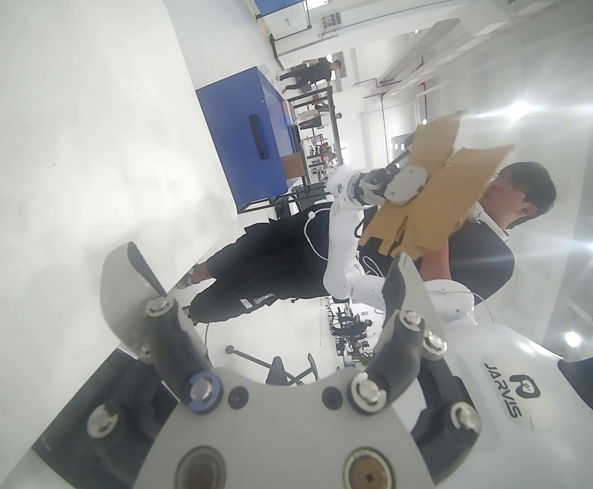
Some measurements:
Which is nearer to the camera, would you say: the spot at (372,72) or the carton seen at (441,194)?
carton seen at (441,194)
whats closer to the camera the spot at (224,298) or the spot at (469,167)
spot at (469,167)
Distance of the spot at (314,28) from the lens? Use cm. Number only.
468.2
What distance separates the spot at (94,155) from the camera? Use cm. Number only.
29.3
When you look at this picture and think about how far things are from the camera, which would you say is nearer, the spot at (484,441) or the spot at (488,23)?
spot at (484,441)
